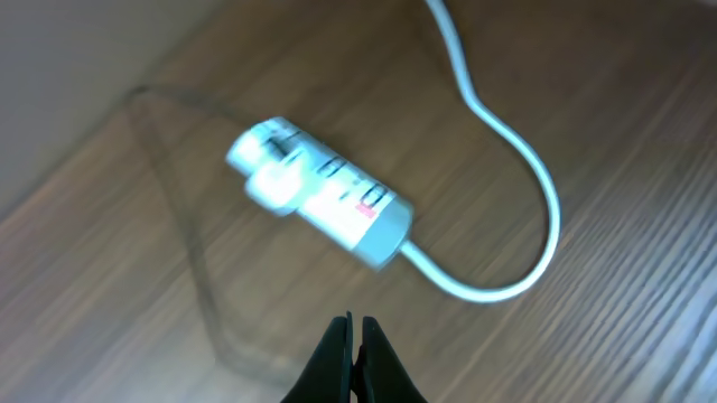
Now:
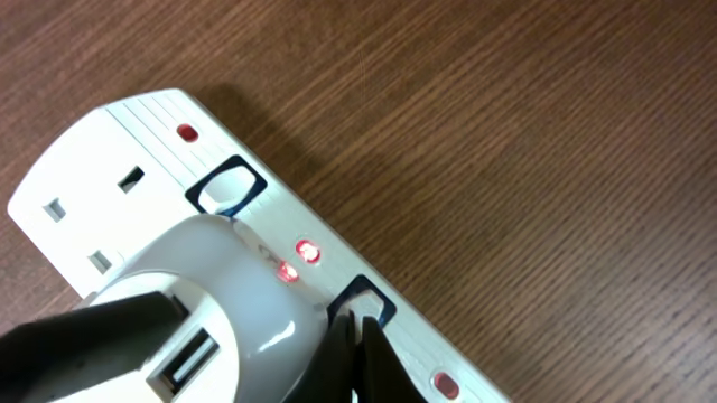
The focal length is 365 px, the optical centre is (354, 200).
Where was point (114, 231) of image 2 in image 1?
[261, 156]
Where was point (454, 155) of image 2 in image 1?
[362, 127]
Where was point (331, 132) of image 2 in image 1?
[322, 127]
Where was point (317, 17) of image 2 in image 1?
[314, 92]
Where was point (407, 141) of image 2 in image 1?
[347, 125]
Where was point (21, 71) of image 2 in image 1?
[216, 124]
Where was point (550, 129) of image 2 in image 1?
[391, 115]
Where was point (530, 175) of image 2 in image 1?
[386, 129]
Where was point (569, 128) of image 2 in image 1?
[397, 113]
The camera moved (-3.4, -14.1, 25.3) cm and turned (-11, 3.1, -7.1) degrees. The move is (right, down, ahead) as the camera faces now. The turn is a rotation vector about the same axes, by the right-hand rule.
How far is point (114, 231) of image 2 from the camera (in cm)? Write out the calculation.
In image 1: (261, 156)
Lens distortion: small
Without the rotation = (261, 156) rotated by (11, -3.1, 7.1) degrees = (246, 68)
Disparity in y = 68 - 231 = -163 px
Pixels from centre = 68 - 200 = -132 px
Depth = (focal length × move down - pixels from centre × move ahead) / disparity = (365 × (-14.1) - (-132) × 25.3) / (-163) = (-5146.5 - (-3339.6)) / (-163) = -1806.9 / (-163) = 11.1 cm
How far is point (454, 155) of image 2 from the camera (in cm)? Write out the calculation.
In image 1: (362, 127)
Lens distortion: small
Without the rotation = (362, 127) rotated by (11, -3.1, 7.1) degrees = (356, 51)
Disparity in y = 51 - 155 = -104 px
Pixels from centre = 51 - 200 = -149 px
Depth = (focal length × move down - pixels from centre × move ahead) / disparity = (365 × (-14.1) - (-149) × 25.3) / (-104) = (-5146.5 - (-3769.7)) / (-104) = -1376.8 / (-104) = 13.2 cm
